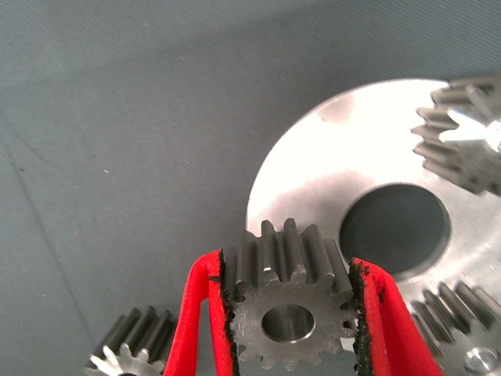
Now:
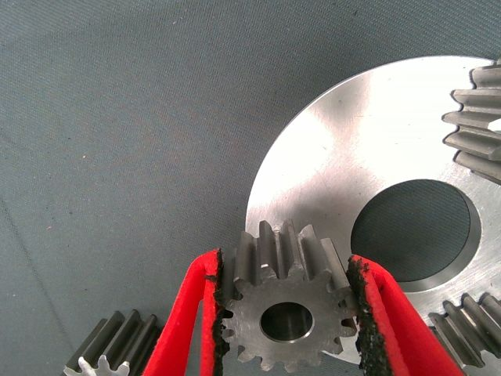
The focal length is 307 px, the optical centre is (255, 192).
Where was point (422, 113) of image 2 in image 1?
[393, 128]
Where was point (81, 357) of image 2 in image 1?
[106, 346]
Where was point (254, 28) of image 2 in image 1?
[250, 60]
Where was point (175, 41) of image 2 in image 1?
[184, 73]
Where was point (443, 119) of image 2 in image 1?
[412, 132]
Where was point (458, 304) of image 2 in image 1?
[436, 292]
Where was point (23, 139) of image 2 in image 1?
[55, 158]
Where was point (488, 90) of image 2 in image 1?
[446, 109]
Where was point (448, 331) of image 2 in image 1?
[428, 318]
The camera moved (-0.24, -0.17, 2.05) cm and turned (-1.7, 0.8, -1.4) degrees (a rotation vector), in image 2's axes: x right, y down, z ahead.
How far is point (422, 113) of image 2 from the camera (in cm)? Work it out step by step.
In image 1: (393, 128)
Lens distortion: small
Without the rotation = (393, 128) rotated by (1.7, -0.8, 1.4) degrees = (390, 122)
Parallax in x = 390 - 422 = -32 px
Pixels from centre = 390 - 255 = 135 px
Depth = (focal length * move right - pixels from centre * move ahead) / parallax = (307 * (-0.24) - 135 * 2.05) / (-32) = (-73.68 - 276.75) / (-32) = -350.43 / (-32) = 11.0 cm
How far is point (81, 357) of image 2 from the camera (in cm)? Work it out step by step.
In image 1: (106, 346)
Lens distortion: small
Without the rotation = (106, 346) rotated by (1.7, -0.8, 1.4) degrees = (99, 332)
Parallax in y = 332 - 357 = -25 px
Pixels from centre = 332 - 192 = 140 px
Depth = (focal length * move down - pixels from centre * move ahead) / parallax = (307 * (-0.17) - 140 * 2.05) / (-25) = (-52.19 - 287) / (-25) = -339.19 / (-25) = 13.6 cm
